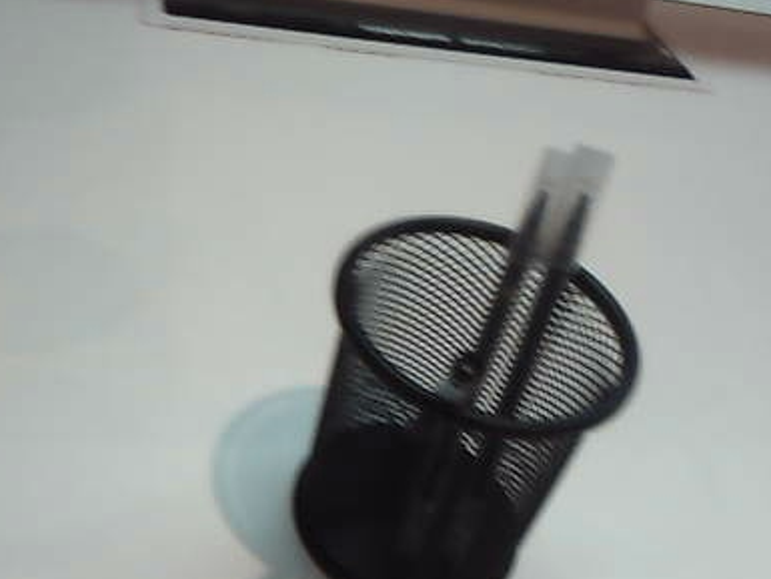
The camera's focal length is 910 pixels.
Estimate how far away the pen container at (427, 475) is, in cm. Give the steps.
Actual size ≈ 7.2 cm
Opposite edges: (335, 360), (555, 479)
Apparent size = √((555 - 335)² + (479 - 360)²) = 250 px
Depth = focal length × actual size / apparent size = 910 × 7.2 / 250 = 26.2 cm
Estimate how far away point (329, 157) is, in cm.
48.7
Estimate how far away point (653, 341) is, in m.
0.43
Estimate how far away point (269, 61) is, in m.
0.55
